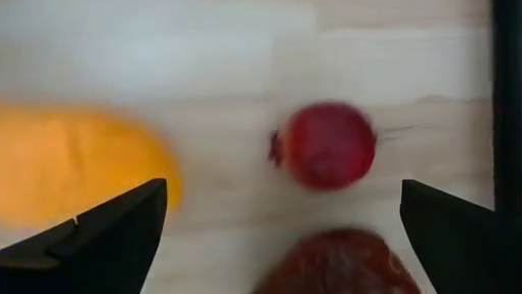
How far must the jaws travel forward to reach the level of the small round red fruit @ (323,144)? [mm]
48

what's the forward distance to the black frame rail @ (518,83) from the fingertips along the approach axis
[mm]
101

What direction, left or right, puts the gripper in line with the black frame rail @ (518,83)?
right

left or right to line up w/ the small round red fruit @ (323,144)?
right

